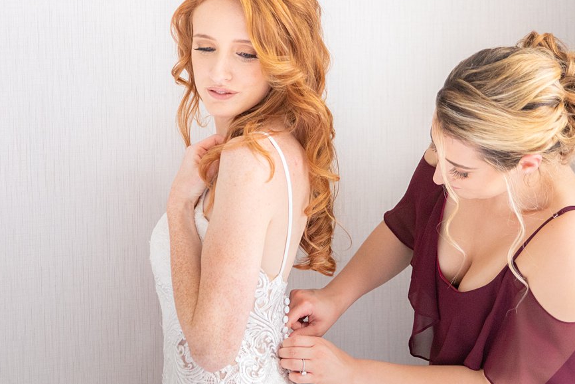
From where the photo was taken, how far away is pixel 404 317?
1.89 meters

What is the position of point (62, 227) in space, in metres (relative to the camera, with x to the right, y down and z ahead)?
(-0.57, 0.09, 1.73)

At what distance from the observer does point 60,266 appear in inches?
68.2

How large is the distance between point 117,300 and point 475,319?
931 mm

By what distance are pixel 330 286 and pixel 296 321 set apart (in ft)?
0.47

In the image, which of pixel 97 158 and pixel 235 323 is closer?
pixel 235 323

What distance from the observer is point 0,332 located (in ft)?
5.66

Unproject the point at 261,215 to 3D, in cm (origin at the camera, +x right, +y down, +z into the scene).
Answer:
(-4, 4, 119)

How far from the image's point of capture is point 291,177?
126cm

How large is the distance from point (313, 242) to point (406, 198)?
0.26m

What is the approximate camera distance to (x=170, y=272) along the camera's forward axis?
1312 mm

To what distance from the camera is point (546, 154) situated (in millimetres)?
1156

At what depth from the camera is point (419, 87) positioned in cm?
184

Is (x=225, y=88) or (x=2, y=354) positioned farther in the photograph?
(x=2, y=354)

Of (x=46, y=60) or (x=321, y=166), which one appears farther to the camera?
(x=46, y=60)

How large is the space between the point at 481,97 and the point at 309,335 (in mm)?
619

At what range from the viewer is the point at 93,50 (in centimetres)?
170

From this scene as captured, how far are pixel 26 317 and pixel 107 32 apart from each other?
2.47 feet

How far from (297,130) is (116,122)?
0.60m

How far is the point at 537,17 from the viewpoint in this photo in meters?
1.88

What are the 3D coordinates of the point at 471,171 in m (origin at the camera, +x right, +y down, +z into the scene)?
(0.33, -0.04, 1.19)
